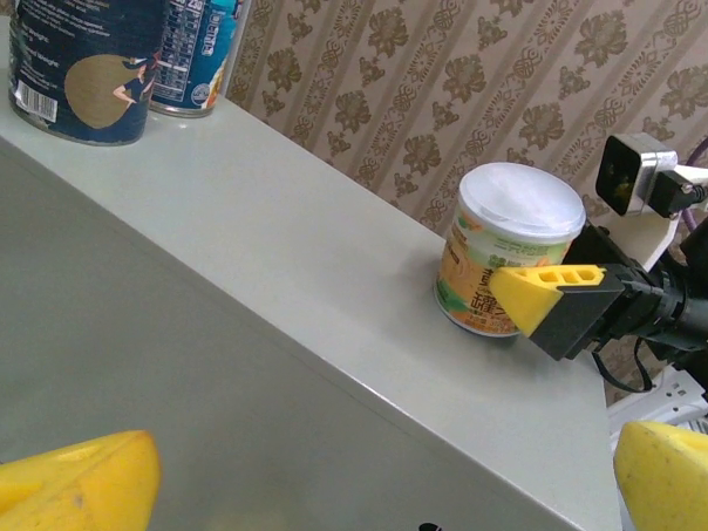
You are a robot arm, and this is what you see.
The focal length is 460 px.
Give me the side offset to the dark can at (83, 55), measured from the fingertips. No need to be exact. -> 16 cm left
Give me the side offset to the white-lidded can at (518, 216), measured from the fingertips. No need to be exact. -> 8 cm right
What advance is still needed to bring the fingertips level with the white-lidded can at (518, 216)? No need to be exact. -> 18 cm
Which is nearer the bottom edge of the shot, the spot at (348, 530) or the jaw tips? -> The spot at (348, 530)
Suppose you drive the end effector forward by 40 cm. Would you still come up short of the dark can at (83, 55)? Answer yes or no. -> No
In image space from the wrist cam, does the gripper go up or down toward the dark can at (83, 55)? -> Up
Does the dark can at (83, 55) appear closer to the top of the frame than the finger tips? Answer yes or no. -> Yes
